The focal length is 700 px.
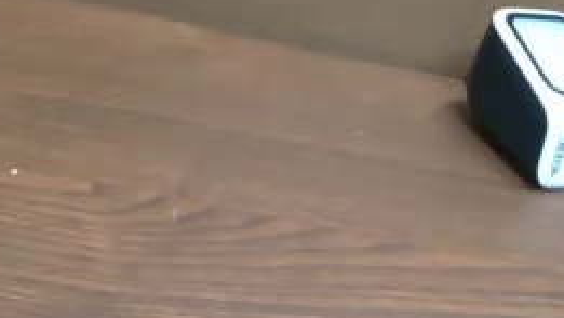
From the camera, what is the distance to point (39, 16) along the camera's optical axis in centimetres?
56.8

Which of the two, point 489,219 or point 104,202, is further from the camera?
point 489,219

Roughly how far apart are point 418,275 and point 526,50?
0.669 ft

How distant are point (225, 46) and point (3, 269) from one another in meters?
0.312

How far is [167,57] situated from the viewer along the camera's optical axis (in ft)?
1.805

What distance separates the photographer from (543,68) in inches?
19.37

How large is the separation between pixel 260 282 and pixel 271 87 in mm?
218

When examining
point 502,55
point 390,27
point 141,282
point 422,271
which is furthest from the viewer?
point 390,27

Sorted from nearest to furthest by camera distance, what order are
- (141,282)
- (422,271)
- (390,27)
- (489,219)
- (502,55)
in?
(141,282), (422,271), (489,219), (502,55), (390,27)

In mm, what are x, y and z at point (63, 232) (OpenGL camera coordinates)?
(-112, -37, -360)

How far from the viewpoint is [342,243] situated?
401 mm

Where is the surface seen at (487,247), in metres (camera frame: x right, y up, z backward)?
(0.124, -0.053, -0.426)

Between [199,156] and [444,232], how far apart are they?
15.8 centimetres

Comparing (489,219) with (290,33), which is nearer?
(489,219)

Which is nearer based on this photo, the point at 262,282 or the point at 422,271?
the point at 262,282

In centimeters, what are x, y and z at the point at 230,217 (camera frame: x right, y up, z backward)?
(-2.9, -3.3, -39.9)

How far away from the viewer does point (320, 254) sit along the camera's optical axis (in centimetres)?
38.8

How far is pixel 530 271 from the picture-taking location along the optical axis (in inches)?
16.29

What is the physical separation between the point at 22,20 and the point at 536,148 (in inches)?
15.81

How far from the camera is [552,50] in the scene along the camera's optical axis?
50.8cm

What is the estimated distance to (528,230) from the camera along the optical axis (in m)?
0.451

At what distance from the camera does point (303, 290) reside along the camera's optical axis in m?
0.361

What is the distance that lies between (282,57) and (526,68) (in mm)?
202
